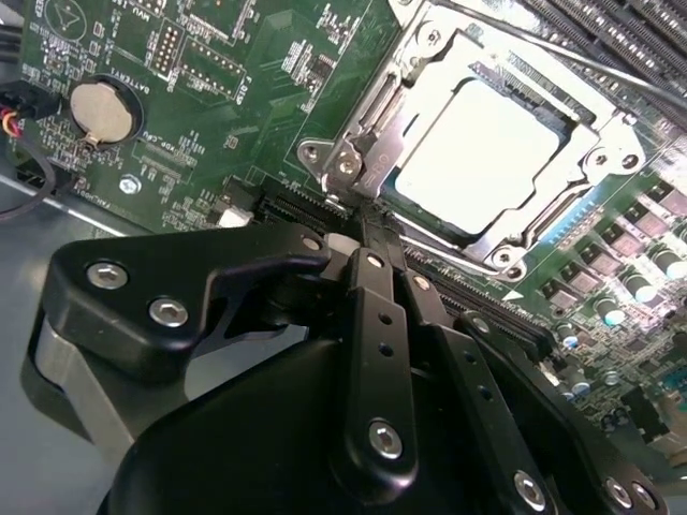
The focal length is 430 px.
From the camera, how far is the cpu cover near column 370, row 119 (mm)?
135 millimetres
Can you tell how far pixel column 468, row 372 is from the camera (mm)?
87 millimetres
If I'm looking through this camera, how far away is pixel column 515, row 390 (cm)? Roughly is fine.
10 centimetres
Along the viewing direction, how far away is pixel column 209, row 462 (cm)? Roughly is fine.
6 centimetres
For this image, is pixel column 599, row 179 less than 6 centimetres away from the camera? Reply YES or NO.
NO
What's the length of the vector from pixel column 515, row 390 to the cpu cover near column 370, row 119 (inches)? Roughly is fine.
3 inches
